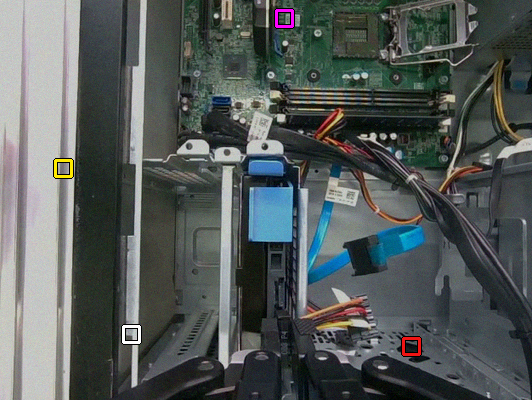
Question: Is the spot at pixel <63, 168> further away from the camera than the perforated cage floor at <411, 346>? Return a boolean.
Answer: True

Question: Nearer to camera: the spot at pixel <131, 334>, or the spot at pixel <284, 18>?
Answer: The spot at pixel <131, 334>.

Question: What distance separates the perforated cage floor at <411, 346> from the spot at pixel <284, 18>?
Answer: 30.5 centimeters.

